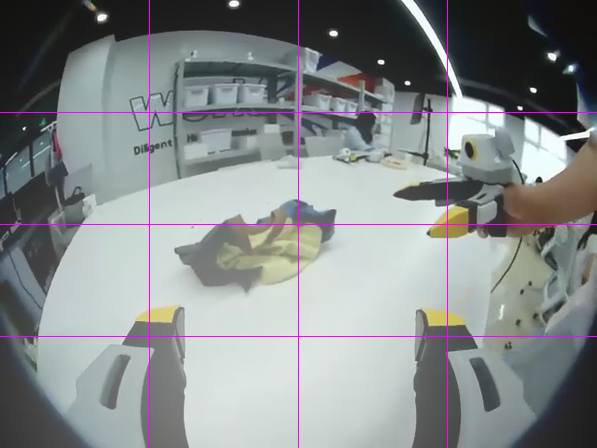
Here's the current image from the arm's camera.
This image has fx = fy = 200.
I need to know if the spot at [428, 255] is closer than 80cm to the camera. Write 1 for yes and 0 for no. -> 1
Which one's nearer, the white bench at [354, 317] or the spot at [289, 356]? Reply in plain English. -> The spot at [289, 356].
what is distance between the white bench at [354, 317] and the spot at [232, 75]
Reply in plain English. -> I'd say 296.8cm.
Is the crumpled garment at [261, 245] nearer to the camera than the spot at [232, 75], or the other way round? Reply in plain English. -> The closer one is the crumpled garment at [261, 245].
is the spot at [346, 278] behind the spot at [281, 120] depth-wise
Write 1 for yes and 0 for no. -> 0
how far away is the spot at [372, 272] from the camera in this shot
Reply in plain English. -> It's 31.5cm away.
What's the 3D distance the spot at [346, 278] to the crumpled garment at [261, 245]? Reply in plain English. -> About 14.5cm apart.
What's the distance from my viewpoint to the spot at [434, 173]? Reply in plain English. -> Maybe 129.2cm.
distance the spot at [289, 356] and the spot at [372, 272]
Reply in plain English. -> ~19.8cm
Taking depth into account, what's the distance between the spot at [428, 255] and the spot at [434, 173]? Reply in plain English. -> The distance is about 131.4cm.
